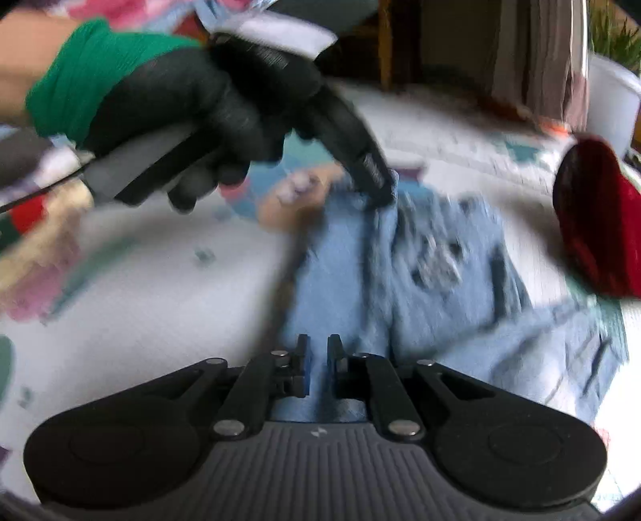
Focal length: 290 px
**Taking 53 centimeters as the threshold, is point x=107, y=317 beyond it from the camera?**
Nope

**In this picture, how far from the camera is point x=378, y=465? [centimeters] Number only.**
4.6

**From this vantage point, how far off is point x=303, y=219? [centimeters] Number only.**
30.0

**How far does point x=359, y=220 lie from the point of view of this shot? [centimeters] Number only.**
23.8

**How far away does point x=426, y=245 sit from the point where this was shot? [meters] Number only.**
0.215

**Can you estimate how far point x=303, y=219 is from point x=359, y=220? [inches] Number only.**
3.1

